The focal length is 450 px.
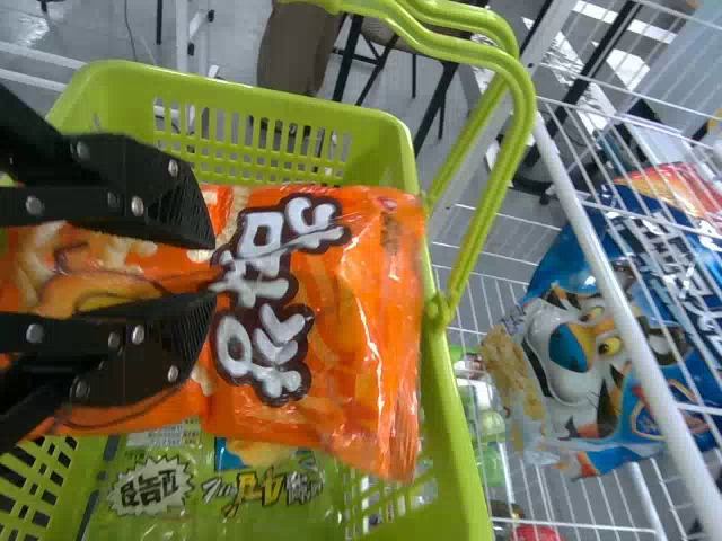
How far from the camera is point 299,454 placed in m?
0.357

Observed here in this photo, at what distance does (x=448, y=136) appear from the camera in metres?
2.244

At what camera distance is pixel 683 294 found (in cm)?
38.5

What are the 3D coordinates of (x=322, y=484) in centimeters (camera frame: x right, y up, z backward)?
(-3.5, -17.4, -35.5)

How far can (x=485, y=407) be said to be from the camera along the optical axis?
0.781 m

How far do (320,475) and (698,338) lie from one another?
0.331 metres

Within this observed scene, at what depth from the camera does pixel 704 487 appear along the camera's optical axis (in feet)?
0.642

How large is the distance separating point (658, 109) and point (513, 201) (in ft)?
2.476

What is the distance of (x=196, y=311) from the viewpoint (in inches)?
6.42

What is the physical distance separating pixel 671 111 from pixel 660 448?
2069mm

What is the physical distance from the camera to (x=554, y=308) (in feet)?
1.578

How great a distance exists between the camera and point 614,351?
415 millimetres

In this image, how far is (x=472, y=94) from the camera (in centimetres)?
248.0

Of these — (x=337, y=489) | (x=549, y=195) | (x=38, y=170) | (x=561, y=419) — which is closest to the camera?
(x=38, y=170)

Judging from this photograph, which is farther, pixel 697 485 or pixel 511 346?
pixel 511 346

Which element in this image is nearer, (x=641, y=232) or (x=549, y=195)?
(x=641, y=232)

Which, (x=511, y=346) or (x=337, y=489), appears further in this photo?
(x=511, y=346)

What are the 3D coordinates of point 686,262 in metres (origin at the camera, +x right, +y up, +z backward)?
(0.290, 0.005, -0.398)

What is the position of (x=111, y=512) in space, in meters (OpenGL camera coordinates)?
(-0.182, -0.176, -0.315)

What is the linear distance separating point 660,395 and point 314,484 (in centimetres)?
25.4

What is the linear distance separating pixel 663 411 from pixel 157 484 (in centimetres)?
33.5

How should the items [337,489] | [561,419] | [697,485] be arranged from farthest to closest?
[561,419]
[337,489]
[697,485]

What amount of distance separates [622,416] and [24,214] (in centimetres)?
44.9
